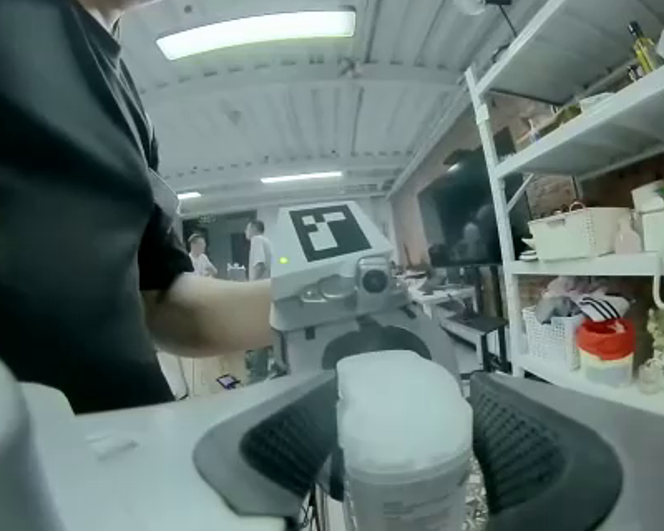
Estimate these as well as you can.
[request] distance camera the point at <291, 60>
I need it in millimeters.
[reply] 1766 mm.
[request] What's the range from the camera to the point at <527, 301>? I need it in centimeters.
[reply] 149.4 cm.
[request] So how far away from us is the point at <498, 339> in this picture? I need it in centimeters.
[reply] 138.5 cm.
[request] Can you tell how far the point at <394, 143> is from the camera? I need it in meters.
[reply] 3.380 m.
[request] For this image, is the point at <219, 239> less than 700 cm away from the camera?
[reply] Yes.
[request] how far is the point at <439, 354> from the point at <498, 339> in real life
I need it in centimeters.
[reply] 165.2 cm.
